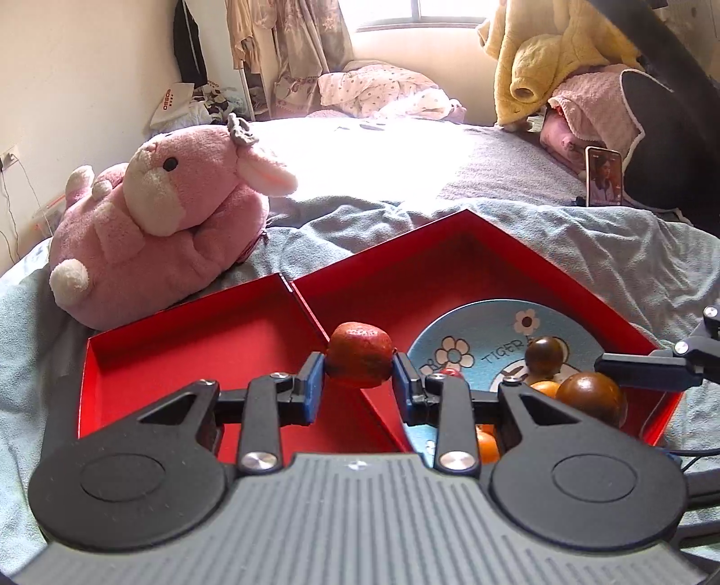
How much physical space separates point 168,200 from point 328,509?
402 mm

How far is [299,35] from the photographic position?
169.6 cm

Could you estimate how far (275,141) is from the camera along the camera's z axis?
3.514 ft

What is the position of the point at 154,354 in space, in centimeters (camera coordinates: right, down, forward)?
(-21.5, 7.4, 29.8)

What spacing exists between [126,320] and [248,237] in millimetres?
210

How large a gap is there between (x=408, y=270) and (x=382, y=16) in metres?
2.074

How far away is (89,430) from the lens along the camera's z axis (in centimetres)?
20.5

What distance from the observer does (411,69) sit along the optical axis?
174.0cm

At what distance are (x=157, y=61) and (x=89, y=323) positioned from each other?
7.246ft

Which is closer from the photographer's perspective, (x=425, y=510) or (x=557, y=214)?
(x=425, y=510)

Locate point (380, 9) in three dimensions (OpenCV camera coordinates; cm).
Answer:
(12.2, -171.7, 159.4)

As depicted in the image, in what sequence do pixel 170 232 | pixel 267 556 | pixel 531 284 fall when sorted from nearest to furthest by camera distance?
pixel 267 556, pixel 531 284, pixel 170 232

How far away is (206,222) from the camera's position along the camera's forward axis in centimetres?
42.8

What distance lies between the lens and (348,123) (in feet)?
3.779

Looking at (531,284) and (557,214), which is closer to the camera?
(531,284)

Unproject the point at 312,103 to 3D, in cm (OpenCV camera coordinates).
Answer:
(-29.6, -108.2, 181.8)

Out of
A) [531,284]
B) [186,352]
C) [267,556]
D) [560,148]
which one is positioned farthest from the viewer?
[560,148]

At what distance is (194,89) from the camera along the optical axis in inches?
73.70

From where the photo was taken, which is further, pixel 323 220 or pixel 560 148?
pixel 560 148

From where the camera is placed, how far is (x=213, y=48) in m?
1.686

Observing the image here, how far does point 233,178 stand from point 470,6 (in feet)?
6.517

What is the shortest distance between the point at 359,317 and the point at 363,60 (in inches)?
80.04

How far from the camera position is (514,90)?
81.3cm
